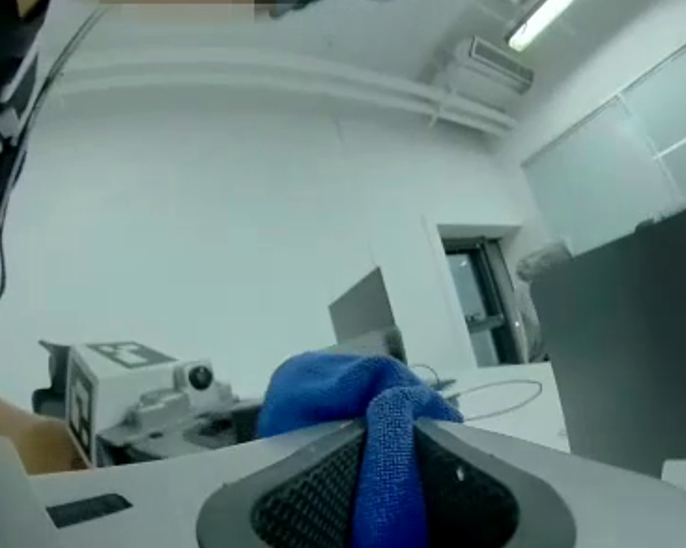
<question>How long would a straight line from the spot at (217, 85) to the spot at (208, 182) be? Give it in metres.</question>
<answer>The straight-line distance between the spot at (217, 85) and the spot at (208, 182) is 0.95 meters.</answer>
<question>Say the depth of the spot at (556, 150). Give it in metres.</question>
<answer>From where the picture was taken, the spot at (556, 150) is about 2.02 meters away.</answer>
<question>Quick one: depth of the spot at (430, 83)? Give it in metres.</question>
<answer>The camera depth at the spot at (430, 83) is 2.55 meters.</answer>
<question>How far are the spot at (516, 189) and the spot at (492, 129) from each other? Give it in metres.</question>
<answer>Taking depth into account, the spot at (516, 189) and the spot at (492, 129) are 0.67 meters apart.</answer>
<question>Roughly how far is the spot at (141, 337) from the spot at (556, 150) in the actual scene? Give it in metres.</question>
<answer>The real-world distance between the spot at (141, 337) and the spot at (556, 150) is approximately 3.36 meters.</answer>
<question>How far off is the spot at (492, 129) from whoever took this picture? Give it in metres.</question>
<answer>Seen from the camera, the spot at (492, 129) lies at a depth of 2.44 meters.</answer>
<question>Is the spot at (516, 189) set back farther from the camera than the spot at (141, 337)? Write 1 for yes and 0 for no.</question>
<answer>1</answer>
<question>How far is the spot at (208, 182) from where the picture was taken? Give it in metres.</question>
<answer>The spot at (208, 182) appears at a camera distance of 1.67 meters.</answer>
